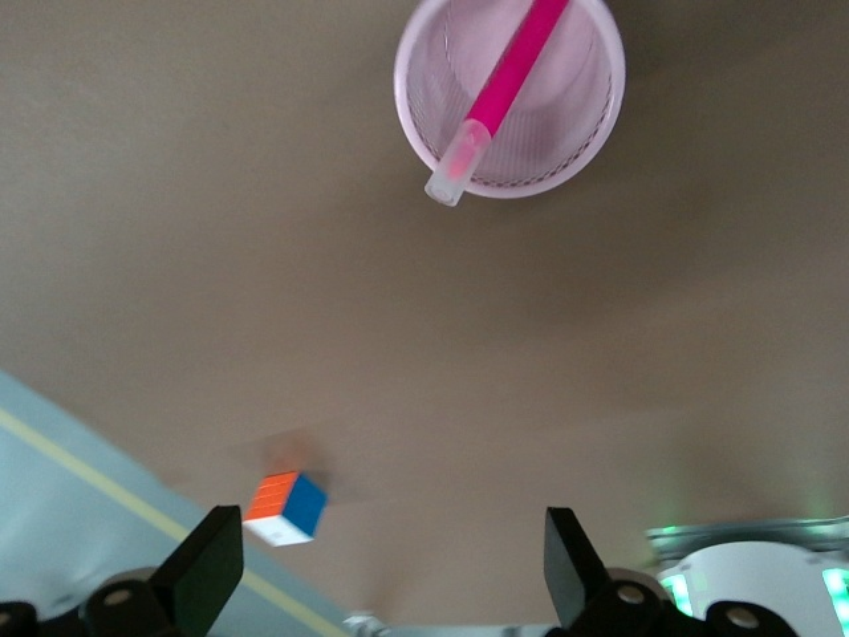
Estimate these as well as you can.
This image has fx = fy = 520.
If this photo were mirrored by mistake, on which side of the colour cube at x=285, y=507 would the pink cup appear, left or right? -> left
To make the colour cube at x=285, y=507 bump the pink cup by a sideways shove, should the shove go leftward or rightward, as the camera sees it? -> rightward
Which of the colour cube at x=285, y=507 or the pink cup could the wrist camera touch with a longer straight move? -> the colour cube
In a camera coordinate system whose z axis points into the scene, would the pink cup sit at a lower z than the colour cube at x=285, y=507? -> yes
